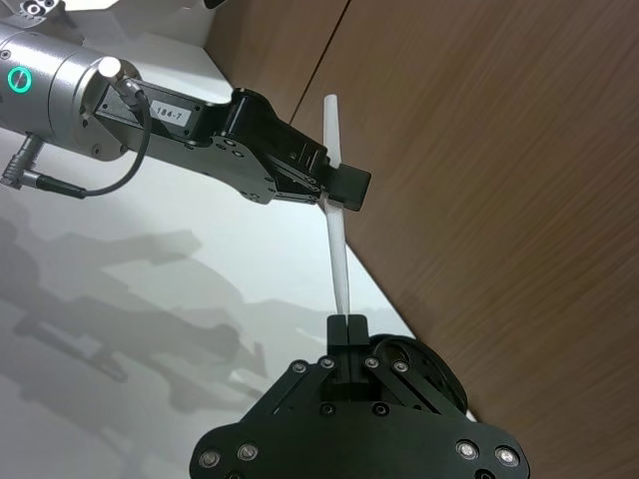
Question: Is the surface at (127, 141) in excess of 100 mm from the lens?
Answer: Yes

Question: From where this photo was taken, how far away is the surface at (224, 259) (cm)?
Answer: About 40.7 cm

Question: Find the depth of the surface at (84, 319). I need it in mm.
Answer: About 294 mm

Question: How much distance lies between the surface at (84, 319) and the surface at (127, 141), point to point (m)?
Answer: About 0.155 m

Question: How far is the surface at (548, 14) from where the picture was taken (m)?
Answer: About 0.341 m

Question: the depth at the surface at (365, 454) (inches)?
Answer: About 4.2 in

